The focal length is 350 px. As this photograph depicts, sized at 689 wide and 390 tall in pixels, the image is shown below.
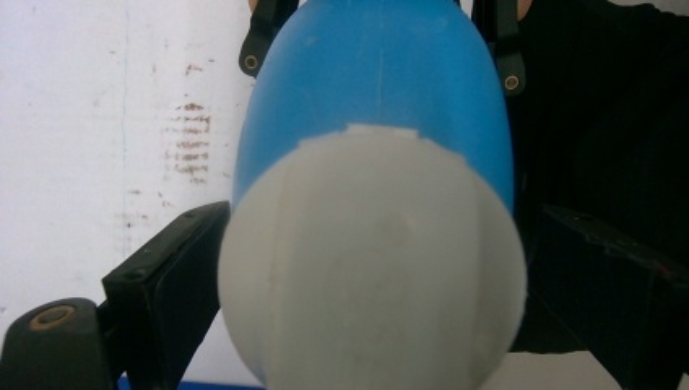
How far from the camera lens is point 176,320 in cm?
8.1

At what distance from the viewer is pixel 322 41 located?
0.218ft

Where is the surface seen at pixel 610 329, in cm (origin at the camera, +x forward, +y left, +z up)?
(8.2, -6.2, -3.1)

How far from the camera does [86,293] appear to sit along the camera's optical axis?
13.13 inches

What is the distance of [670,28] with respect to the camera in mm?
352

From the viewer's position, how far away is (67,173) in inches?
12.66

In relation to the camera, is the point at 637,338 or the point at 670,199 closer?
the point at 637,338

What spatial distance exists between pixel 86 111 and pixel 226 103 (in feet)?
0.417

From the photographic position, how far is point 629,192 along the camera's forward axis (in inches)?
12.79

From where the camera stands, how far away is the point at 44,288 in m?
0.333

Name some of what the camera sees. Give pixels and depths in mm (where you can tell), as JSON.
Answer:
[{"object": "blue shoulder", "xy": [374, 73]}, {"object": "white cap", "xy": [369, 260], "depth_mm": 39}]

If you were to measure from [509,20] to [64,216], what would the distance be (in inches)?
15.31

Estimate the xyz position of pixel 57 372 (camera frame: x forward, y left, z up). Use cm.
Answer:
(5.9, 4.8, -3.0)

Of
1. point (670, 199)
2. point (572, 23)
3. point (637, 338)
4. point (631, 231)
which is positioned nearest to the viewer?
point (637, 338)

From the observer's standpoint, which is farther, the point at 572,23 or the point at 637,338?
the point at 572,23

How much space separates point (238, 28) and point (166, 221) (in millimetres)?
187

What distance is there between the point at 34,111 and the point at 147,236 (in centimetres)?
14.9

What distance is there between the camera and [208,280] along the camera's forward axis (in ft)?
0.321
